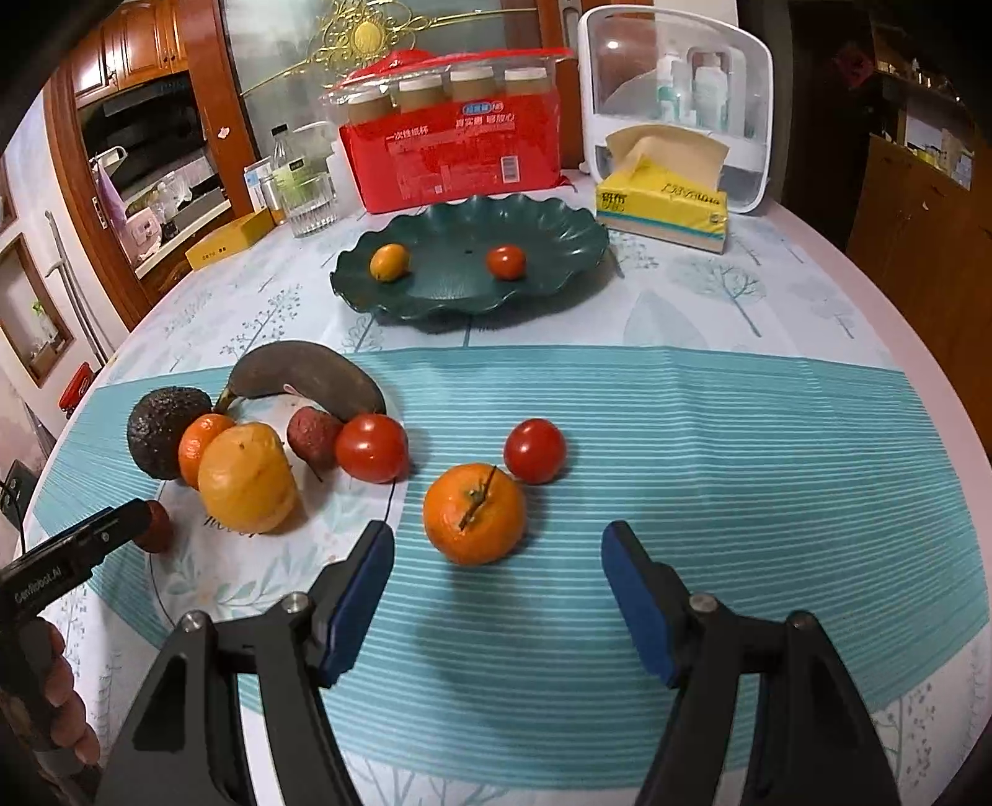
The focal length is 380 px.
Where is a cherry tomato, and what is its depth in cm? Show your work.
Pixel: (535, 450)
Edges: (512, 429), (558, 475)
Apparent size = √((558 - 512)² + (475 - 429)²) = 65 px
True size ≈ 2.8 cm
Depth = focal length × true size / apparent size = 380 × 2.8 / 65 = 16.4 cm
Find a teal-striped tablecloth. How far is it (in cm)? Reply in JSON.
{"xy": [713, 434], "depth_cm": 17.5}
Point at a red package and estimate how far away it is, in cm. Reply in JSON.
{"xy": [459, 155], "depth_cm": 40.2}
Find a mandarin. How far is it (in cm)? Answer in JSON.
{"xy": [475, 513], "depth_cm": 12.9}
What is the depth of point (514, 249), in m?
0.27
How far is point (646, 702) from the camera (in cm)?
10.4
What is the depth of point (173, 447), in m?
0.17
